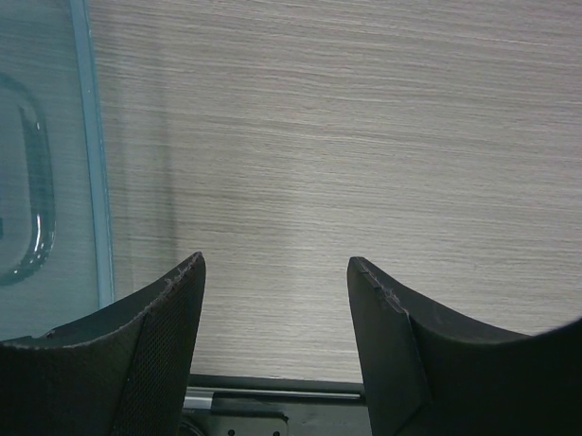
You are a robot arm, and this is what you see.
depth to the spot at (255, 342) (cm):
33.2
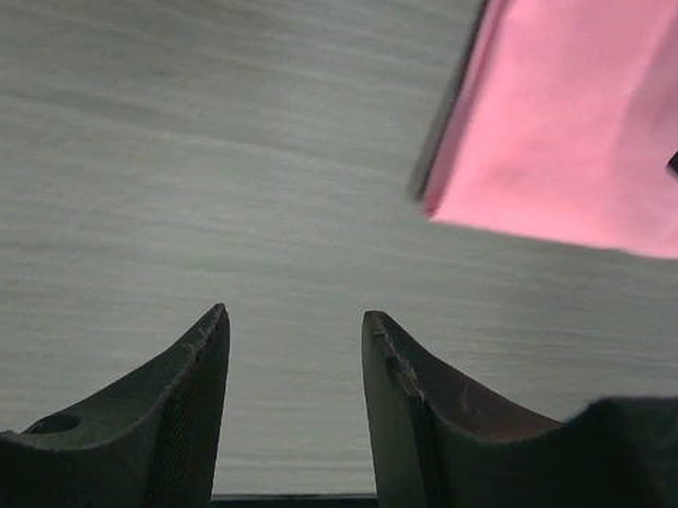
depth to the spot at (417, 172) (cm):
26.9
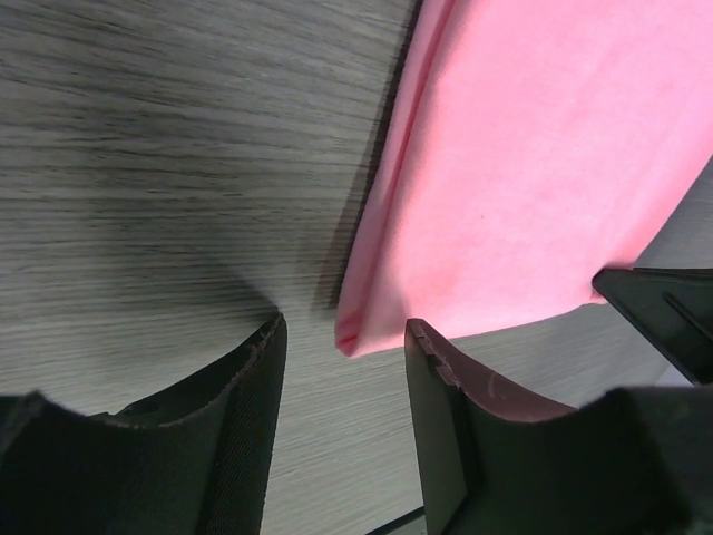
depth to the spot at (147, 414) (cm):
6.8
